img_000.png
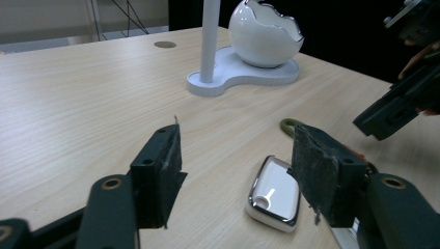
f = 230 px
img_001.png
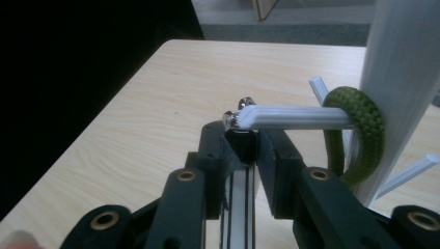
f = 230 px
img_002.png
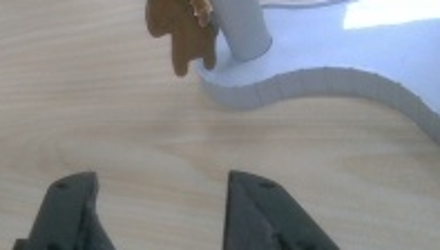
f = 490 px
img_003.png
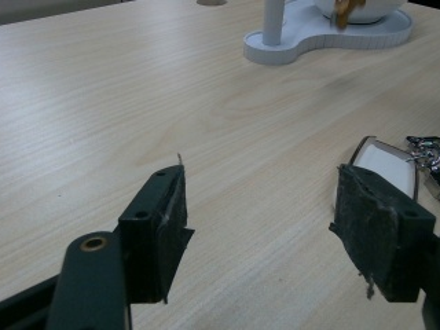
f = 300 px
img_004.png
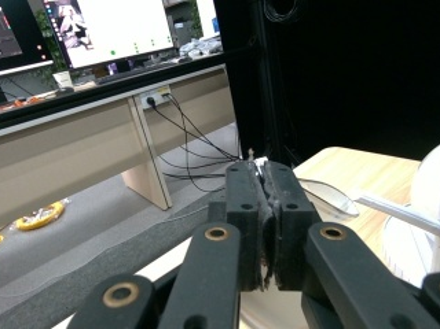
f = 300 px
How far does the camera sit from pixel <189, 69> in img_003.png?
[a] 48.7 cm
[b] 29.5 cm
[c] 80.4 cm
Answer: [b]
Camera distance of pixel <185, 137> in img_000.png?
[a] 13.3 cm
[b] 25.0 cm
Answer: [b]
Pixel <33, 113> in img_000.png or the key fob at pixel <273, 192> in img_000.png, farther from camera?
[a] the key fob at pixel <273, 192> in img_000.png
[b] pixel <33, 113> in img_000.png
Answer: [b]
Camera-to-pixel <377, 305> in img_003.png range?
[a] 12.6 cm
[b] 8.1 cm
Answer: [a]
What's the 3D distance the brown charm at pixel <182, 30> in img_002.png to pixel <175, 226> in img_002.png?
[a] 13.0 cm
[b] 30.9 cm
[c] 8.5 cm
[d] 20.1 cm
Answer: [c]
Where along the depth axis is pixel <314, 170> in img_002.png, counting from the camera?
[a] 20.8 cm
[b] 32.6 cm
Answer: [a]
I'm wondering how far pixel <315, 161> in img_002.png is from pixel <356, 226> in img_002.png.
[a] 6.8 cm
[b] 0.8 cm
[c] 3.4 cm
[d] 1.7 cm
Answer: [c]
